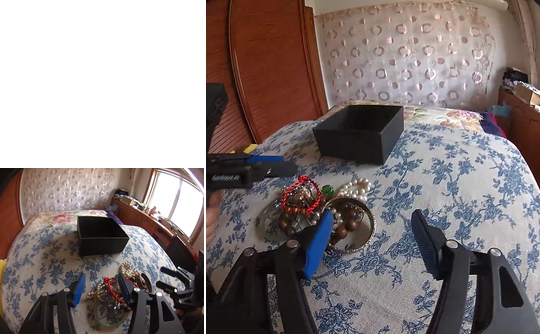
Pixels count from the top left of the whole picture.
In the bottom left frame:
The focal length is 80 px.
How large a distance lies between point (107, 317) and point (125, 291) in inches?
3.40

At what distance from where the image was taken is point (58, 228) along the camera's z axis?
256mm

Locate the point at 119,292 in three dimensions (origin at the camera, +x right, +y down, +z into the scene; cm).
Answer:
(3.2, 6.8, 12.9)

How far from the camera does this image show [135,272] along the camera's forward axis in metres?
0.188

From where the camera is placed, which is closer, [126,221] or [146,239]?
[146,239]

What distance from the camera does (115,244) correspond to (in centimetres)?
19.9

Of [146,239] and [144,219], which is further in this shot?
[144,219]

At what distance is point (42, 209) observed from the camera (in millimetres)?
1230

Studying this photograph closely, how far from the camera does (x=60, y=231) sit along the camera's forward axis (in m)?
0.249

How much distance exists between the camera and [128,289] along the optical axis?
76 mm

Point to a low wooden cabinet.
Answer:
(146, 221)

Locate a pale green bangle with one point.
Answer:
(111,321)

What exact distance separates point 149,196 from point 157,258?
2.013 m

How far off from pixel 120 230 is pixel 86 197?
195.3 cm

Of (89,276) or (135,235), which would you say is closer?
(89,276)

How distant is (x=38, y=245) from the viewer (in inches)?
7.26

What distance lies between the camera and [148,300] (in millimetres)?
59

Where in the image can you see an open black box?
(100, 236)

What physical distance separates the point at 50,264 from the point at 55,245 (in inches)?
2.59

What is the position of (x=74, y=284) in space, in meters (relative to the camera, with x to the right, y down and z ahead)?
(-0.032, 0.034, 0.083)
